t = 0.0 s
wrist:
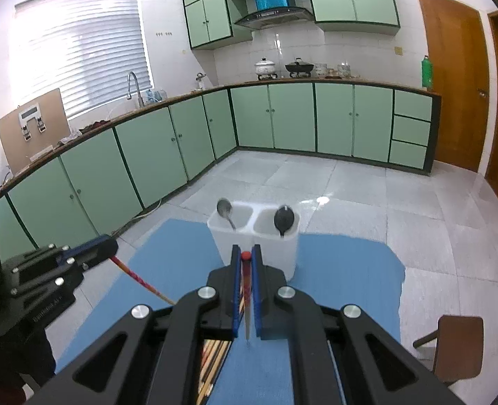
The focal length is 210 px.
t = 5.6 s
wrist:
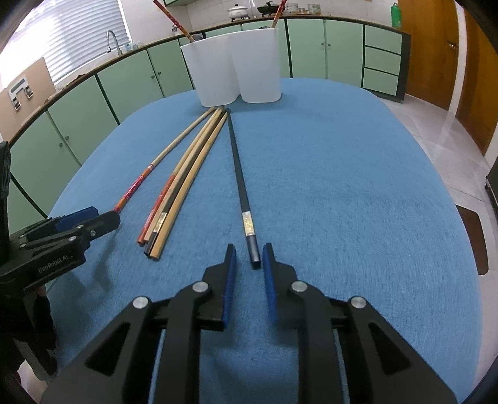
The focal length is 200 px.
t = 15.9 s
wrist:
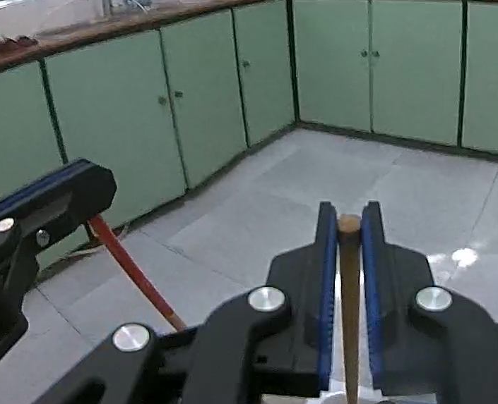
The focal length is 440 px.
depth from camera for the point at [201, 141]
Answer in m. approx. 1.83 meters
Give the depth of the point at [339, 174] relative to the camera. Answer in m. approx. 1.89 meters
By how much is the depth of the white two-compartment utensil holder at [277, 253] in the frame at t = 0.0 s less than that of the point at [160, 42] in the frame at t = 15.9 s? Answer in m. 1.20 meters
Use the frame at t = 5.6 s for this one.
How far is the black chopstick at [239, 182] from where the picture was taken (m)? approx. 0.17 meters
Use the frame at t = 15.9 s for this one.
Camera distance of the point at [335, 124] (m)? approx. 2.23 meters
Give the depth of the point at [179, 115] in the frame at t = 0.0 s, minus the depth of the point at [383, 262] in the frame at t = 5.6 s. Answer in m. 1.46 meters
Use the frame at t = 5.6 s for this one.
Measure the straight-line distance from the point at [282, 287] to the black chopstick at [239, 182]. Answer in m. approx. 0.11 meters
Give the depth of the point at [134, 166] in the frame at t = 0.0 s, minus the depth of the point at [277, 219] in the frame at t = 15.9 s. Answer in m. -0.32 meters
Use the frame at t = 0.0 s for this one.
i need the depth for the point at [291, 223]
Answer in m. approx. 0.35 meters
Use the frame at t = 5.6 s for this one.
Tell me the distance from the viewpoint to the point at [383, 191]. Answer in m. approx. 0.14 meters
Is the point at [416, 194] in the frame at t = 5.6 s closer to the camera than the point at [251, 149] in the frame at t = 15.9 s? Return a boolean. true
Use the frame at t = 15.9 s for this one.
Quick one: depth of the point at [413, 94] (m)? approx. 1.85 meters
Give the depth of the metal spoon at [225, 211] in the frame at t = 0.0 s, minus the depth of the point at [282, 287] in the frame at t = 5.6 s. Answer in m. 0.30 meters
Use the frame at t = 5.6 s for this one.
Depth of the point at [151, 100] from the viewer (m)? approx. 1.29 meters
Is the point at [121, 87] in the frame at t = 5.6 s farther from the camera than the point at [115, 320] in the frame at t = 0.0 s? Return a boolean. true
